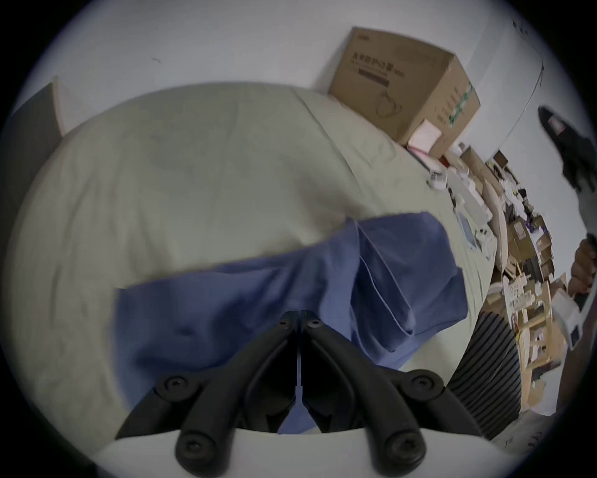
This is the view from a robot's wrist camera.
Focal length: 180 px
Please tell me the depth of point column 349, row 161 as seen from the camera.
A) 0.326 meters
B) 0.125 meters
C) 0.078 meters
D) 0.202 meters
A)
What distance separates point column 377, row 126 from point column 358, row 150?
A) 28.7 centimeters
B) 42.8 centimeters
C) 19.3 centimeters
B)
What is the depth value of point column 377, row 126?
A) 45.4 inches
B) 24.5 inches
B)
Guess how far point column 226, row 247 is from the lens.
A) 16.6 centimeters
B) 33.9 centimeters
A)
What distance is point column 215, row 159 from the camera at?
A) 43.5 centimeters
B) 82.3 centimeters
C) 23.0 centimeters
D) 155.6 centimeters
C)
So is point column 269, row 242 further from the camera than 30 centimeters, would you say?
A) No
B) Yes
A)
